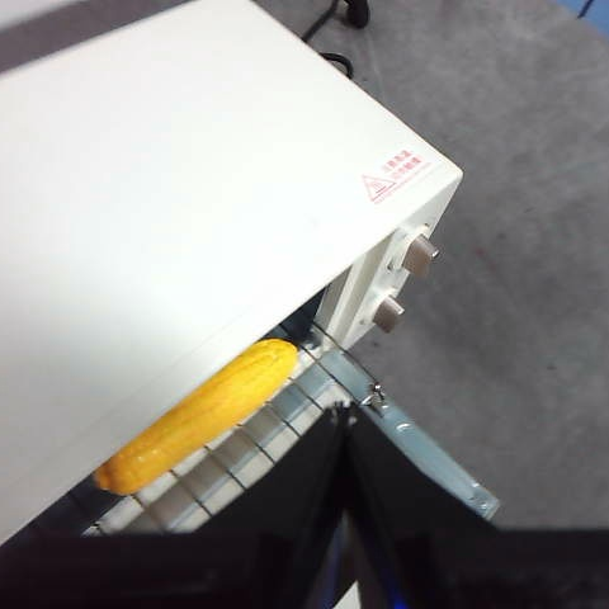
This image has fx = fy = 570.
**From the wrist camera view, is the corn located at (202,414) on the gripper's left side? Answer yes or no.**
Yes

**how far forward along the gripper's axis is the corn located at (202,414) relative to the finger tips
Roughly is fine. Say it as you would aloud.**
Eighteen centimetres

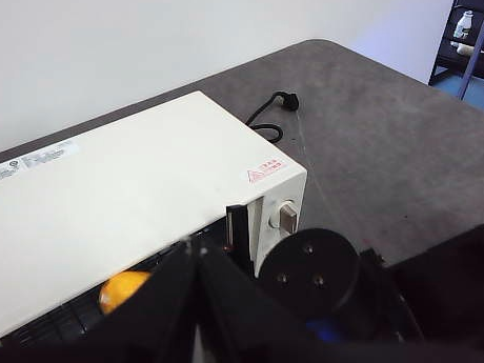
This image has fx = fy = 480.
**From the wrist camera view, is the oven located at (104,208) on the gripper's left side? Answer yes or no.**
Yes

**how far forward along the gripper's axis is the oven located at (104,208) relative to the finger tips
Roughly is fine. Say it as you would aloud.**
Thirty-one centimetres

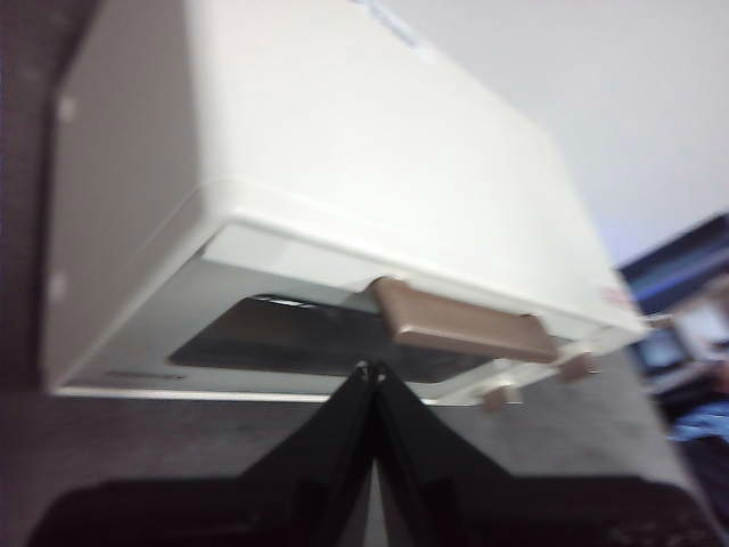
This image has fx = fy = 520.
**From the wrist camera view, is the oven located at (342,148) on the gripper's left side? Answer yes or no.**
Yes

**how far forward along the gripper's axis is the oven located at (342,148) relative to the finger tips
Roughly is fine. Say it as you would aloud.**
Eleven centimetres

